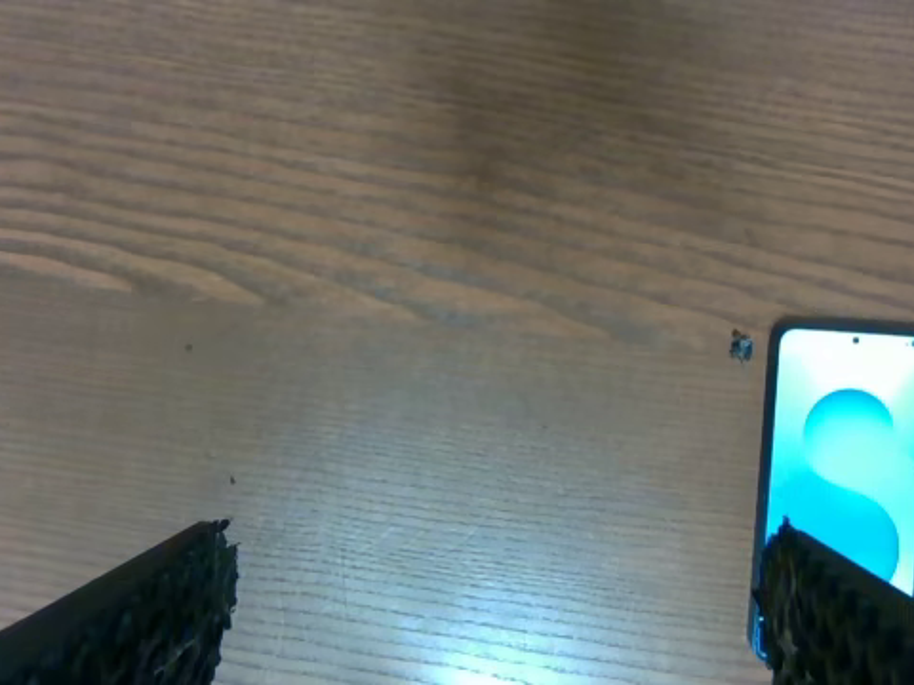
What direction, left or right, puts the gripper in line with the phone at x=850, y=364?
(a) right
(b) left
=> a
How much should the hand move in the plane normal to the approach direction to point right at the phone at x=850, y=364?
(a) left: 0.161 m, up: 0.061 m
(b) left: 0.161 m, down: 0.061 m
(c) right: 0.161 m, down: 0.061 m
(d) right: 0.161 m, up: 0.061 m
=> c
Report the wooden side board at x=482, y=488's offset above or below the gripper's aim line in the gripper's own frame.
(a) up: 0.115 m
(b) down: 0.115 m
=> b
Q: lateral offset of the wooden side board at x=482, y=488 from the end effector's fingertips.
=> left: 0.008 m
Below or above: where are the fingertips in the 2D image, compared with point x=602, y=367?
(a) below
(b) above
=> a
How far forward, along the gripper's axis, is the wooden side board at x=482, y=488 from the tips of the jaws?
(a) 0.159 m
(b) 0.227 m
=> a
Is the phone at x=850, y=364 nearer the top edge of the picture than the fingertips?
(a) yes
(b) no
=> a
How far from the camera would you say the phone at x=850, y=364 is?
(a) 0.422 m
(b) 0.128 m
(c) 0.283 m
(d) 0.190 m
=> c
